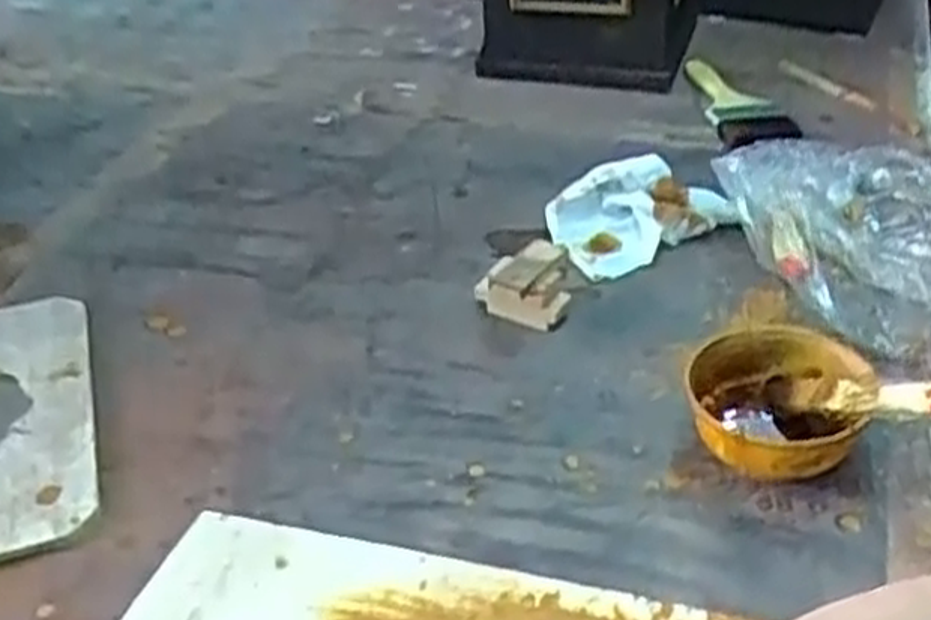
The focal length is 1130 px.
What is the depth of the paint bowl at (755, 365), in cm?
71.9
